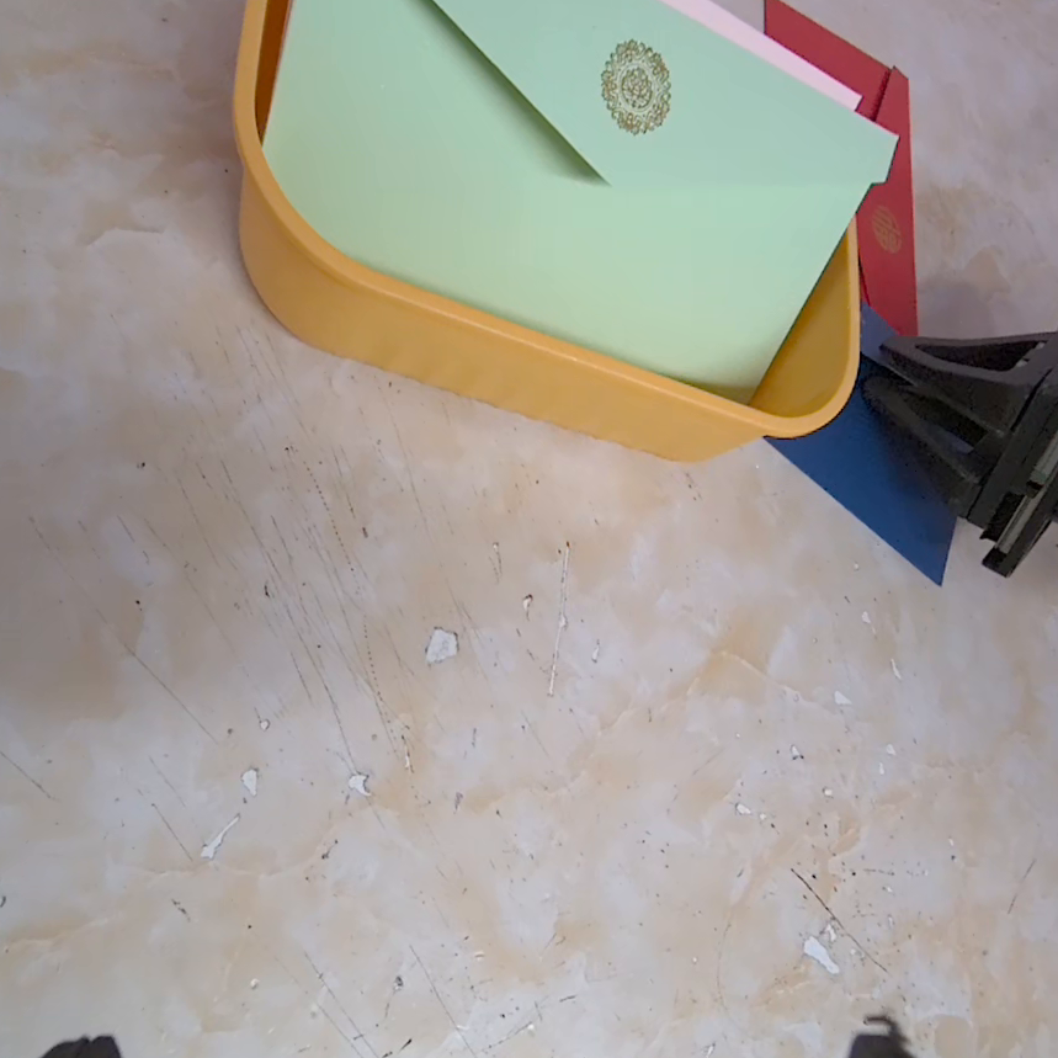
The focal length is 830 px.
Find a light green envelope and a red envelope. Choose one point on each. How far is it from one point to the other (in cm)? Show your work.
Light green envelope: pixel (524, 136), depth: about 28.3 cm
Red envelope: pixel (886, 217), depth: about 46.3 cm
Gap across the image: about 22.3 cm
Depth gap = 46.3 - 28.3 = 18.0 cm
Total distance = sqrt(gap across the image^2 + depth gap^2) = sqrt(22.3^2 + 18.0^2) = 28.7 cm
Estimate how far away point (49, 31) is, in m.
0.28
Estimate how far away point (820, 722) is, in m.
0.37
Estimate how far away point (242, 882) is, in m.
0.26
